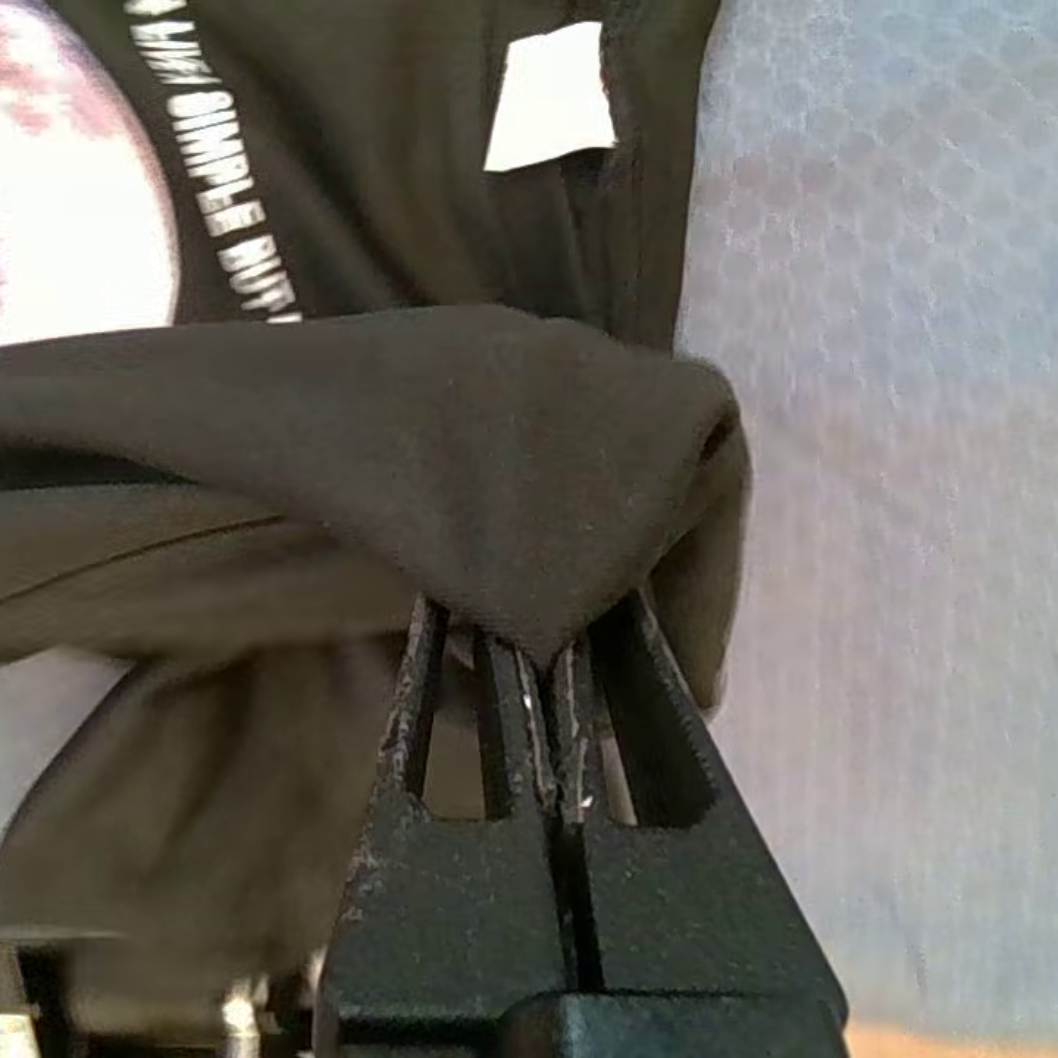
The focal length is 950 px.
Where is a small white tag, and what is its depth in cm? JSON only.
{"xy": [550, 94], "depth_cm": 18.5}
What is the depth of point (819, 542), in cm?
20.2
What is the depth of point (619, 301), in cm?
19.1
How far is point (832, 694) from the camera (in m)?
0.209
